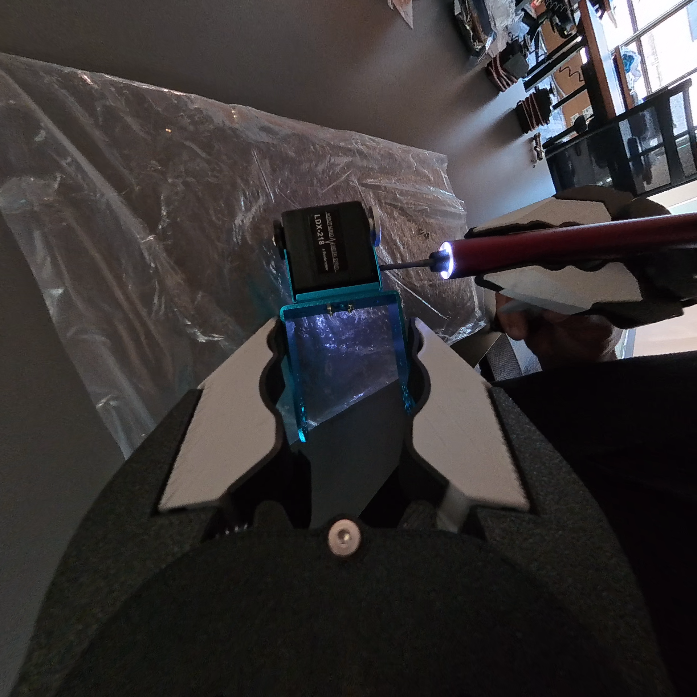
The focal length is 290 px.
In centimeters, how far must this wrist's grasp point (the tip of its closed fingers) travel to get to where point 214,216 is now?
8.2

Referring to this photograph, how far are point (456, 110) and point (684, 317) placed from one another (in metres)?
3.651

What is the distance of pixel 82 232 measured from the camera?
0.109 m

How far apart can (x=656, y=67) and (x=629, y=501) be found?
21.067 feet

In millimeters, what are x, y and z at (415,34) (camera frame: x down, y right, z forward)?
(-311, 67, 289)

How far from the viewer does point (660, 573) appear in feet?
0.504

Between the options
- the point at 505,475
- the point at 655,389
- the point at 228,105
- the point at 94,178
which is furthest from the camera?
the point at 655,389

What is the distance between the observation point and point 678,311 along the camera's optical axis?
174 mm

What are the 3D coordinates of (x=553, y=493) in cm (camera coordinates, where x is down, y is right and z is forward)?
(3.1, 4.4, 6.3)

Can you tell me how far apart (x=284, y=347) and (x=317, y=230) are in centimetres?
5.9

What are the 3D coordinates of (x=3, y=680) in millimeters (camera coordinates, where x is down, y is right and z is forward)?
(96, -99, 84)

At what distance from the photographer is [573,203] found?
17.6 centimetres

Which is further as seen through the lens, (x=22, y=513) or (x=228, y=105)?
(x=228, y=105)

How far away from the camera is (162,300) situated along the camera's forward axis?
0.122 meters

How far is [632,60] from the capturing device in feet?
8.365

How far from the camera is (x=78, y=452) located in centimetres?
10.1

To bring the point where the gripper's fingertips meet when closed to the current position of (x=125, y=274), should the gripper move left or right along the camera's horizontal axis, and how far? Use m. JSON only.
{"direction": "left", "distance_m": 0.088}

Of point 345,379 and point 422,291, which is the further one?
point 422,291

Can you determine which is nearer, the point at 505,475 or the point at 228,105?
the point at 505,475

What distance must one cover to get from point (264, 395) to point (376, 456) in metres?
0.118

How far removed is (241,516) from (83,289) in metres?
0.102

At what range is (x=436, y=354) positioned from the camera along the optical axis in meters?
0.107

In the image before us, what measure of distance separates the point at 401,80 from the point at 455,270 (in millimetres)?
227

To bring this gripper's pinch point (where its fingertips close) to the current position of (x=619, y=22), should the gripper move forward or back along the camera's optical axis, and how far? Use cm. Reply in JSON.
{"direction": "forward", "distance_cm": 346.8}

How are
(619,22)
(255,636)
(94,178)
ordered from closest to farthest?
(255,636) → (94,178) → (619,22)

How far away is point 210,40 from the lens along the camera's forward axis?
152 mm

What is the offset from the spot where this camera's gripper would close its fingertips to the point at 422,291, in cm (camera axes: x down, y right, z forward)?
(-3.2, 6.0, 8.4)
